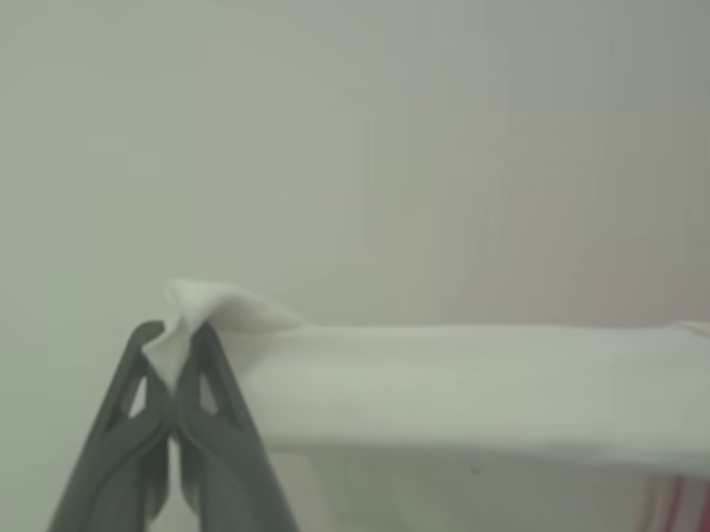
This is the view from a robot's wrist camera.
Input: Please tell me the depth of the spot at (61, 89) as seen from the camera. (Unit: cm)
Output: ~25.2 cm
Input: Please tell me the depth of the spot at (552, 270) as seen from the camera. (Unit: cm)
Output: ~30.5 cm
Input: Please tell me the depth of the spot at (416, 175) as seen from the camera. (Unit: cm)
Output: ~28.9 cm
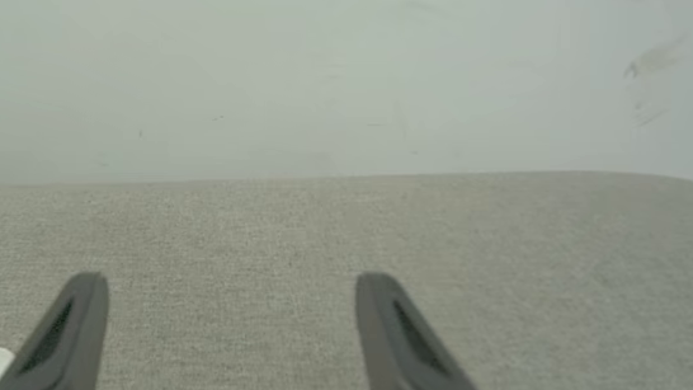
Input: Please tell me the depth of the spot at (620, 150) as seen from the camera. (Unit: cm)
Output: ~62.3 cm
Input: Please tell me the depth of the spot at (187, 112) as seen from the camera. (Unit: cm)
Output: ~53.7 cm
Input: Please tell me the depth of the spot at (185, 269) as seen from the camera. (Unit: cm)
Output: ~27.5 cm
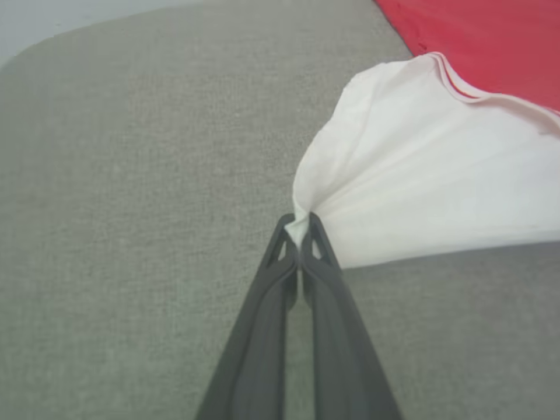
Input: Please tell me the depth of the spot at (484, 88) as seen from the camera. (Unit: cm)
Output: ~17.8 cm
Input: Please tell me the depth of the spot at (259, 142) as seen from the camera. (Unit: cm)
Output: ~18.5 cm
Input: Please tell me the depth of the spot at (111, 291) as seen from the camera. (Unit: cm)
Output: ~15.7 cm
